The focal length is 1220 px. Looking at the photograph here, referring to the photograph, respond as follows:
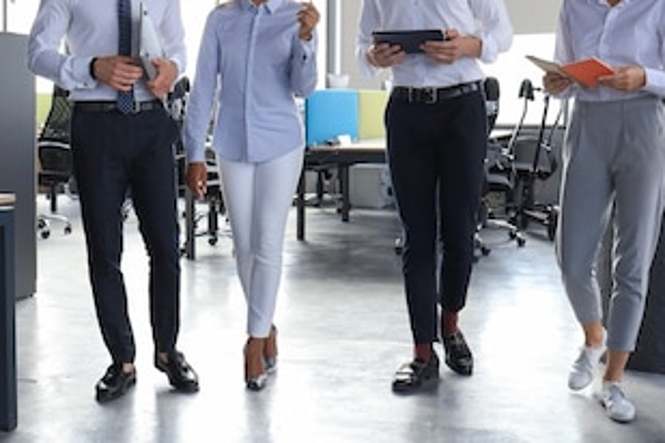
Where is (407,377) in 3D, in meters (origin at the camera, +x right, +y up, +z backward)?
(0.26, -0.54, -4.22)

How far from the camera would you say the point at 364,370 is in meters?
4.59

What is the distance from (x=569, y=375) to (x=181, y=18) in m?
1.85

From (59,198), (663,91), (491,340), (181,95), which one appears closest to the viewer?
(663,91)

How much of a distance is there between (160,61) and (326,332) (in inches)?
71.5

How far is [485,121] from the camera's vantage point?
4014mm

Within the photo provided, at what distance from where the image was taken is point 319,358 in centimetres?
483

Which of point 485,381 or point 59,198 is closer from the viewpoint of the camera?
point 485,381

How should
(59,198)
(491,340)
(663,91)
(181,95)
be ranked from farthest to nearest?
(59,198), (491,340), (181,95), (663,91)

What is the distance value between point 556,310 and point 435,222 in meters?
1.96

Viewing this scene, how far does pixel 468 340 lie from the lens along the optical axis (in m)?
5.18

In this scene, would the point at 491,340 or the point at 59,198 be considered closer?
the point at 491,340

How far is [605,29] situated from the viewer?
384 cm

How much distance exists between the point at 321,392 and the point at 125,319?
71 cm

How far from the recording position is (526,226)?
9.62 m

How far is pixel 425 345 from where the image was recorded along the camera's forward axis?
14.1 feet

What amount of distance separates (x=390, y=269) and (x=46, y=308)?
218cm

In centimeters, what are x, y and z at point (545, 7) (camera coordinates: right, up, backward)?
(207, 209, -1174)

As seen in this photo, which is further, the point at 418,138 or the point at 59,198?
the point at 59,198

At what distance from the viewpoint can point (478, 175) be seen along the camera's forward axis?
407 centimetres

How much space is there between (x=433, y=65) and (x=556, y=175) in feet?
24.5

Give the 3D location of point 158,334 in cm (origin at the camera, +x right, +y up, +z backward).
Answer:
(-60, -39, -428)

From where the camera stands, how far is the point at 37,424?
12.7 ft
